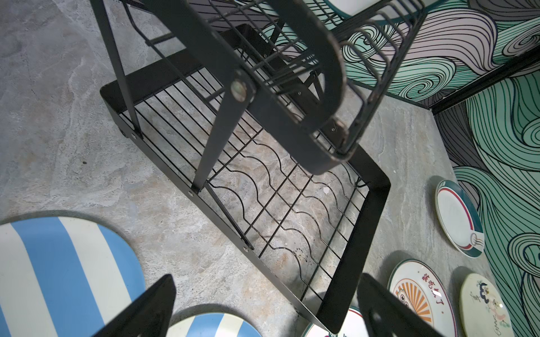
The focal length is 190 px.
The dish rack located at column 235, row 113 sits eight centimetres from the gripper's fingertips.
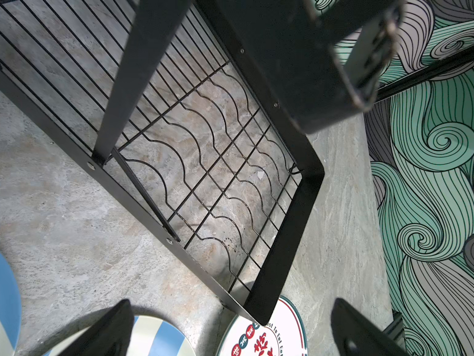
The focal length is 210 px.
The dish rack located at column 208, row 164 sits twenty-two centimetres from the gripper's fingertips.
